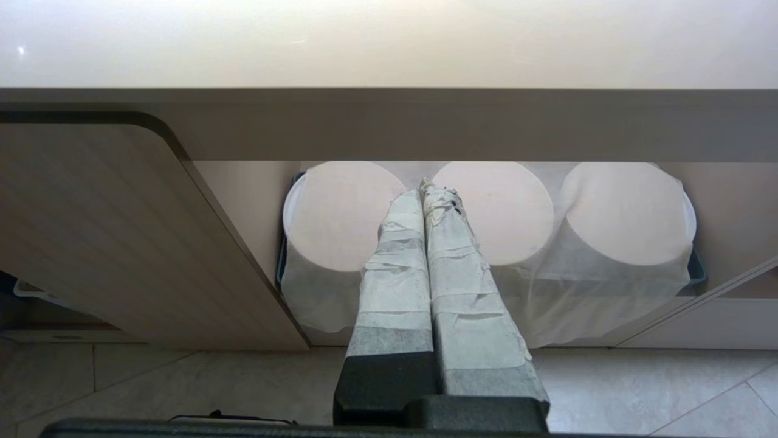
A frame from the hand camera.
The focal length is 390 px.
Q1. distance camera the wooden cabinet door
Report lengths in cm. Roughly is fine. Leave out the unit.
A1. 47

